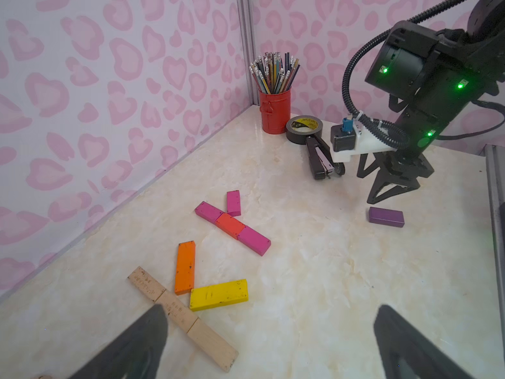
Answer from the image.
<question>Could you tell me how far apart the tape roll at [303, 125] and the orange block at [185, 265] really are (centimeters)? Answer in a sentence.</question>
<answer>My estimate is 48.4 centimeters.</answer>
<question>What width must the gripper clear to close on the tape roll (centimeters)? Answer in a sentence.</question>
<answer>I'd say 9.6 centimeters.</answer>
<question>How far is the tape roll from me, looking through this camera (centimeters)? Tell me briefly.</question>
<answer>Depth: 65.7 centimeters.</answer>
